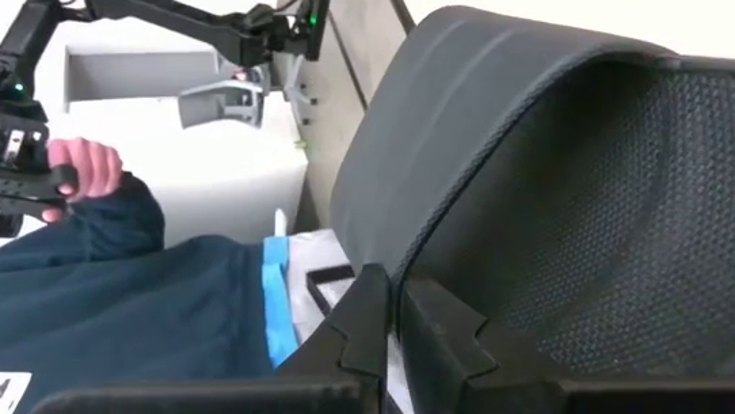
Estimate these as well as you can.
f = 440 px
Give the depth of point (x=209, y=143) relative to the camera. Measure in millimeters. 3627 mm
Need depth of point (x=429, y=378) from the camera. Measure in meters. 0.08 m
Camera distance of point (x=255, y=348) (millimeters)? 696 mm
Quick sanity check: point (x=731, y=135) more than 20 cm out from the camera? no
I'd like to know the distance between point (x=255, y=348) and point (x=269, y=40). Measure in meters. 0.51 m
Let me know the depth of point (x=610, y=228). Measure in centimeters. 13 cm
